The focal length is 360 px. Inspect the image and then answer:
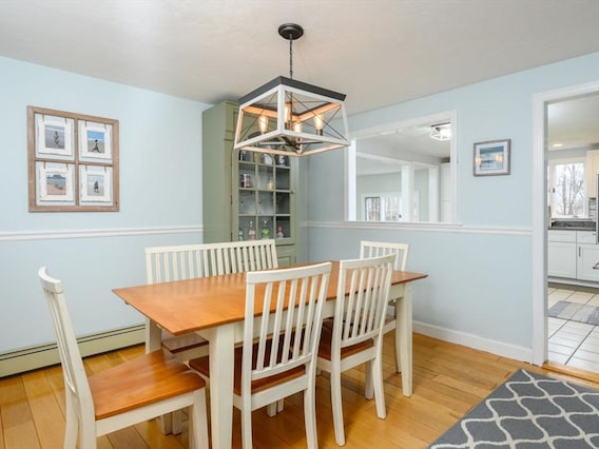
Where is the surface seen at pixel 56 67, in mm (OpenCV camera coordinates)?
(-1812, -1166, 2585)

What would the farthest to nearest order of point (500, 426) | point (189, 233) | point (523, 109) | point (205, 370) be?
point (189, 233) → point (523, 109) → point (500, 426) → point (205, 370)

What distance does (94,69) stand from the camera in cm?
261

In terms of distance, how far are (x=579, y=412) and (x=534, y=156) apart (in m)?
1.71

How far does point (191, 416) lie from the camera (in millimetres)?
1531

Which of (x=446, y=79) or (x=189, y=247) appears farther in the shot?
(x=446, y=79)

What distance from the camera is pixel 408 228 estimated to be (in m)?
3.48

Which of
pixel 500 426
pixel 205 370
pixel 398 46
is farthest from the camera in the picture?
pixel 398 46

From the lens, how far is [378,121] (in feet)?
12.1

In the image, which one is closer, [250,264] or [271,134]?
[271,134]

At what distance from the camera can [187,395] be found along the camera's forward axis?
142 centimetres

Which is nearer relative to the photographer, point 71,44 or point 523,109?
point 71,44

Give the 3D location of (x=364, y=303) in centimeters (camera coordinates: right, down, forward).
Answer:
(33, 41, 184)

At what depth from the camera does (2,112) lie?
7.89 feet

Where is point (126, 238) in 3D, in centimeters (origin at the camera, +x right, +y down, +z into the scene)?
(-149, 12, 301)

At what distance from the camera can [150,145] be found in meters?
3.12

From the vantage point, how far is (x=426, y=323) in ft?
11.1

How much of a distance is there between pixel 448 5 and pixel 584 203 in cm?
522

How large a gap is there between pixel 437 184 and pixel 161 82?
584 cm

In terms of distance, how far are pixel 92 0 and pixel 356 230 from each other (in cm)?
298

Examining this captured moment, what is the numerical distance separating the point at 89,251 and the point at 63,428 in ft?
4.45

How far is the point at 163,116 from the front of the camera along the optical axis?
3.21 m

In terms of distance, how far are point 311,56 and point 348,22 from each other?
18.5 inches
